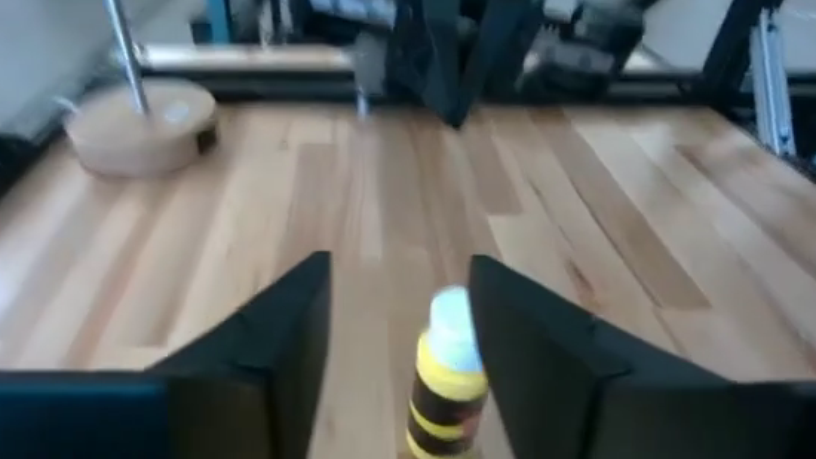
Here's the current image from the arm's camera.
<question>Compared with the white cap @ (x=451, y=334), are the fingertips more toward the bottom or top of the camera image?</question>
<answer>top</answer>
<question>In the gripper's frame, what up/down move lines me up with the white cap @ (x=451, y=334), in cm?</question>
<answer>5.8 down</answer>
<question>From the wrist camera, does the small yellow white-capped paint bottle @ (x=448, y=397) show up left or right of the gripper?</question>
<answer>right</answer>
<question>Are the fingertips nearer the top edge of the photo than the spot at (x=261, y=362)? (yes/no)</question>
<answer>yes</answer>
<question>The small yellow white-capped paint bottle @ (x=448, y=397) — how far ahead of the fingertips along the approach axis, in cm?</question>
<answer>6.3</answer>
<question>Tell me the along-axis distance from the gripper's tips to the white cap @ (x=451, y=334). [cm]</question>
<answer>6.2</answer>
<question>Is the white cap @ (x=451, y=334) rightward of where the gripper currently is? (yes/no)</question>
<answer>yes</answer>
